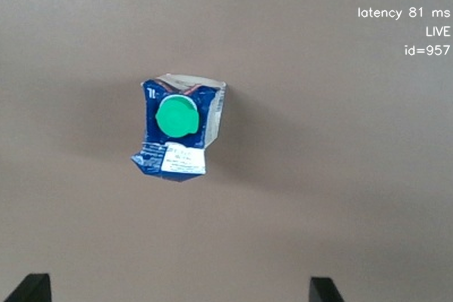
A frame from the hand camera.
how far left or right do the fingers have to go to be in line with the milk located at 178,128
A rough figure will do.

16mm to the left

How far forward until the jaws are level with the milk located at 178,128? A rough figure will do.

approximately 196mm

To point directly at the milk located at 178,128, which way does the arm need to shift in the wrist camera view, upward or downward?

up

